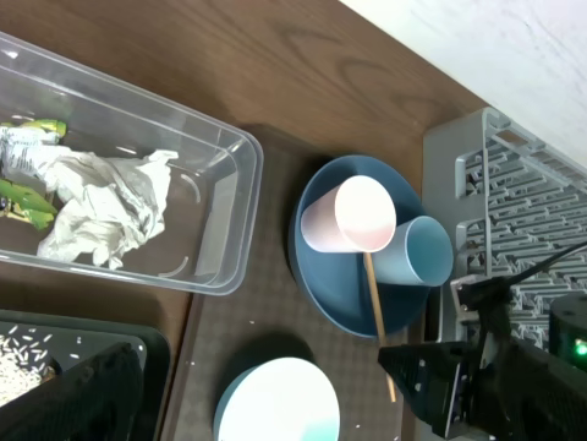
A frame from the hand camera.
Query: Do you think point (456, 234) or point (168, 270) is closer to the camera?
Result: Point (168, 270) is closest.
Query: Guess how far point (99, 48) is from the lens. In centimeters, please.
Result: About 37.8 cm.
Query: Give the depth of point (543, 53) relative to the camera. In centimeters, please.
Result: Depth: 58.4 cm.
